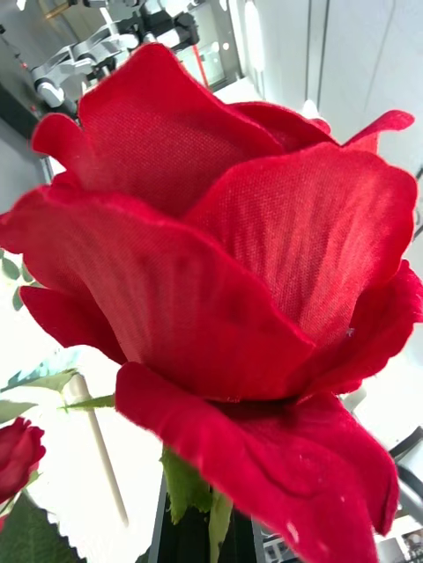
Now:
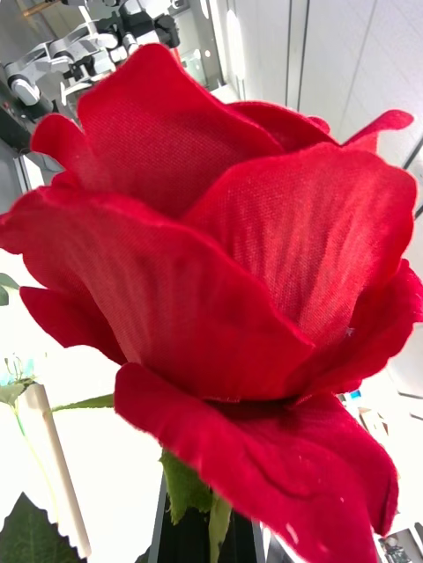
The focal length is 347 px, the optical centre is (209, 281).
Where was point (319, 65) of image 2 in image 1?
[340, 55]
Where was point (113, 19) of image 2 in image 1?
[133, 20]
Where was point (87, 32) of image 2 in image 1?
[109, 34]
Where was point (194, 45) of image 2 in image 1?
[212, 38]
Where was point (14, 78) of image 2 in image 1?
[40, 82]
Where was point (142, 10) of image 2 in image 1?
[162, 9]
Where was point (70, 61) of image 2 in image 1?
[92, 62]
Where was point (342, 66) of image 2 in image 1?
[364, 55]
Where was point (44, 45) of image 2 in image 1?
[68, 48]
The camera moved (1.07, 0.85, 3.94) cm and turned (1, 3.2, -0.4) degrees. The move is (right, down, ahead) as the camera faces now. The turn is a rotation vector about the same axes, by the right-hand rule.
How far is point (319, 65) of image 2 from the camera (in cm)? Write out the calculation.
Match in image 1: (340, 55)
Lens distortion: too large to triangulate
Estimated depth ~ 356.4 cm
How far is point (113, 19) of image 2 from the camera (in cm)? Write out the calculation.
Match in image 1: (133, 20)
Lens distortion: too large to triangulate
Estimated depth ~ 227.0 cm
